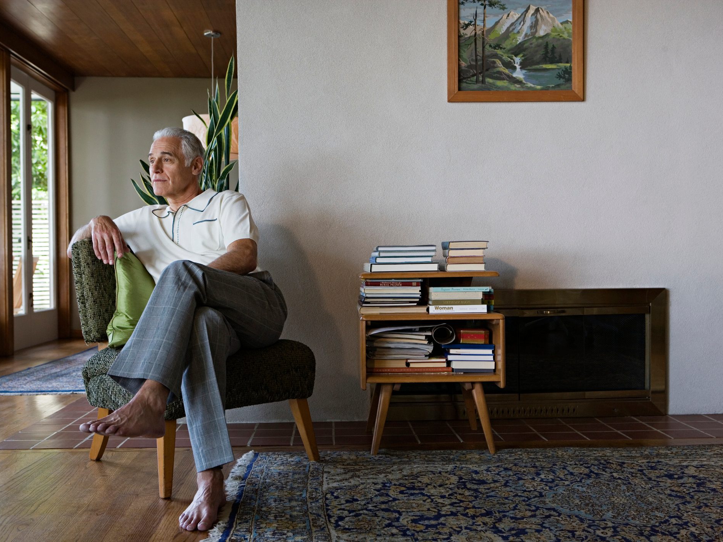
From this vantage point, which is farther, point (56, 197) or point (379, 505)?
point (56, 197)

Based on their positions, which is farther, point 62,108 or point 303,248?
point 62,108

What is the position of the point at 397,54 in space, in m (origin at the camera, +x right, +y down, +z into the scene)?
(0.15, -0.92, 2.61)

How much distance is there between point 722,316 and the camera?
2751 millimetres

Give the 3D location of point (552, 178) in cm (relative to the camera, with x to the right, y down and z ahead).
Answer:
(83, -40, 268)

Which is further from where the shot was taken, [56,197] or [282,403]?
[56,197]

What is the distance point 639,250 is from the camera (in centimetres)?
271

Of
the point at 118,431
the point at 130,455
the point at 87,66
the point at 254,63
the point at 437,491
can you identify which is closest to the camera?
the point at 118,431

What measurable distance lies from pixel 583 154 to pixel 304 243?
4.17 feet

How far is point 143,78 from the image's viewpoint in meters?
5.97

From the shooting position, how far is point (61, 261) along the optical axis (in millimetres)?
5700

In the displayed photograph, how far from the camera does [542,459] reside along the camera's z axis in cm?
206

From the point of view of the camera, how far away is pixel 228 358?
73.7 inches

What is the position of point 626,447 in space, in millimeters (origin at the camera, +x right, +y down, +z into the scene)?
(951, 632, 2218)

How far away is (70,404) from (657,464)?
8.49 ft

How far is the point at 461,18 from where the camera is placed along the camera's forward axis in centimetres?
262

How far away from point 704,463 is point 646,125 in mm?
1441

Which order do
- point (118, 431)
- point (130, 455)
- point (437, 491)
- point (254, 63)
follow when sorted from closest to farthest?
point (118, 431) → point (437, 491) → point (130, 455) → point (254, 63)

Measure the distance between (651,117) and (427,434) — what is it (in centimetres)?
168

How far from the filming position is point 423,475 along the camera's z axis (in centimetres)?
190

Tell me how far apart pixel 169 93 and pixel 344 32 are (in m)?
3.94

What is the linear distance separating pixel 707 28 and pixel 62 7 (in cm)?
401

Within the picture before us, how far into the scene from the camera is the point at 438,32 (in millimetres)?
2618
